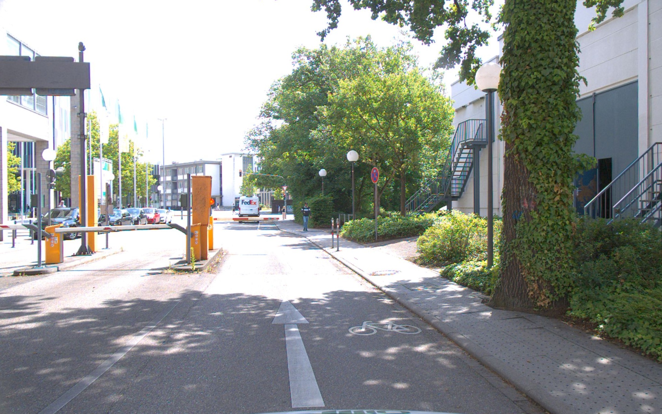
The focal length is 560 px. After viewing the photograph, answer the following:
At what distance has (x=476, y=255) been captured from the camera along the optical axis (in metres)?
13.5

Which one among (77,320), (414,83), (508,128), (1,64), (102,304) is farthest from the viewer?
(414,83)

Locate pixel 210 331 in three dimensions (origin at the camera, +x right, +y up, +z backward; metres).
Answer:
(-1.50, -1.45, -6.62)

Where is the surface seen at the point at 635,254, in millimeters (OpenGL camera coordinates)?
(3873, -625, -7196)

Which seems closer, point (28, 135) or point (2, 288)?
point (2, 288)

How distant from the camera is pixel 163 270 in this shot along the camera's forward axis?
13.0m

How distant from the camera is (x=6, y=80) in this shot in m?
15.5

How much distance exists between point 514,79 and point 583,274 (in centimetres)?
257

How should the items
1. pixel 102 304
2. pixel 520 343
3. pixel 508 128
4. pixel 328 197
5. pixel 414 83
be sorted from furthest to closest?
pixel 328 197
pixel 414 83
pixel 102 304
pixel 508 128
pixel 520 343

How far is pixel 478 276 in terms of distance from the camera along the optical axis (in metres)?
9.85

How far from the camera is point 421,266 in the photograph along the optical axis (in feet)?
42.8

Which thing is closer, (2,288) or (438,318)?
(438,318)

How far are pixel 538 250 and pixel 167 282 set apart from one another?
692cm

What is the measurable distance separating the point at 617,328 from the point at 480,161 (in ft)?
73.8

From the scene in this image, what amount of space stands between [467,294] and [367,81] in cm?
1669

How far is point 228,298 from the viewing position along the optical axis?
8.95m

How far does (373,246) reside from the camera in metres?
20.2

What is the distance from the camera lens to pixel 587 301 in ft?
22.2

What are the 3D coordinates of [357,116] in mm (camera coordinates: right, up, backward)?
(1014, 4116, -27567)

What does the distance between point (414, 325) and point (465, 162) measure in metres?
24.0

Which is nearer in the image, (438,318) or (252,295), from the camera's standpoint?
(438,318)

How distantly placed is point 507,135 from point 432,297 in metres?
2.75

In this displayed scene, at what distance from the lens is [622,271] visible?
23.6ft
